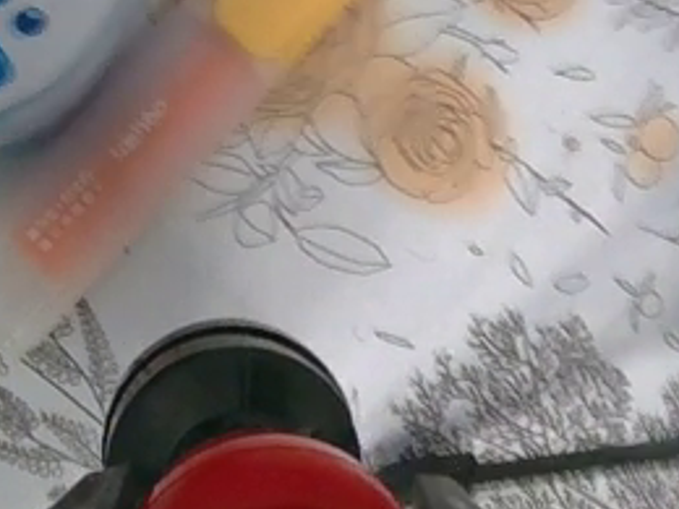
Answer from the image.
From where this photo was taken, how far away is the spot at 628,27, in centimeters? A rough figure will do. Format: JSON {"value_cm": 25}
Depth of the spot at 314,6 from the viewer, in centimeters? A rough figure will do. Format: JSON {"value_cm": 22}
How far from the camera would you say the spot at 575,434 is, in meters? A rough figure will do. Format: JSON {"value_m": 0.25}
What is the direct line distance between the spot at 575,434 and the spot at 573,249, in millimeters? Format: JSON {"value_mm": 41}
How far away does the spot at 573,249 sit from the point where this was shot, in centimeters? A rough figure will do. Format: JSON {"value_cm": 25}
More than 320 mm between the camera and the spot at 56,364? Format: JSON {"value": false}
